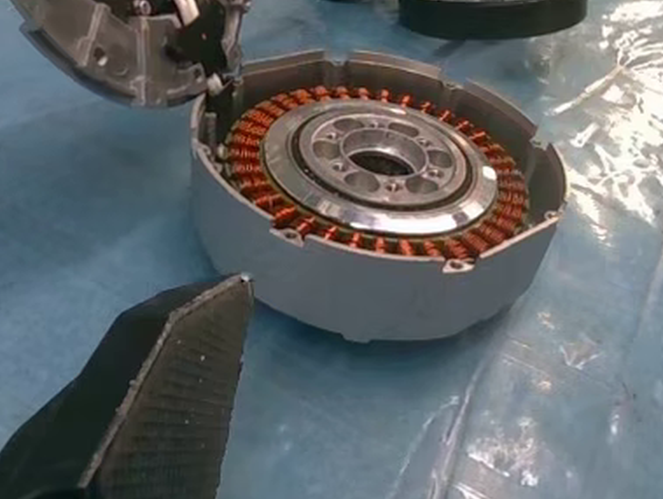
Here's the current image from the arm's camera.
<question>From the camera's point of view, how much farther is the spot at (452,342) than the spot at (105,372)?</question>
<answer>Roughly 0.098 metres</answer>
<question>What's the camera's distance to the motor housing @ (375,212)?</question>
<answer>Roughly 0.155 metres</answer>
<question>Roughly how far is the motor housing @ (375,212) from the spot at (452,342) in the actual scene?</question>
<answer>Roughly 0.041 metres</answer>
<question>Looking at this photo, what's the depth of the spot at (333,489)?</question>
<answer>Roughly 0.137 metres</answer>
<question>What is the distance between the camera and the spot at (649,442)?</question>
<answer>Roughly 0.157 metres</answer>
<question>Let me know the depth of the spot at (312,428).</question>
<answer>Roughly 0.148 metres</answer>
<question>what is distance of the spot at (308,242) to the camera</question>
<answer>Roughly 0.137 metres</answer>
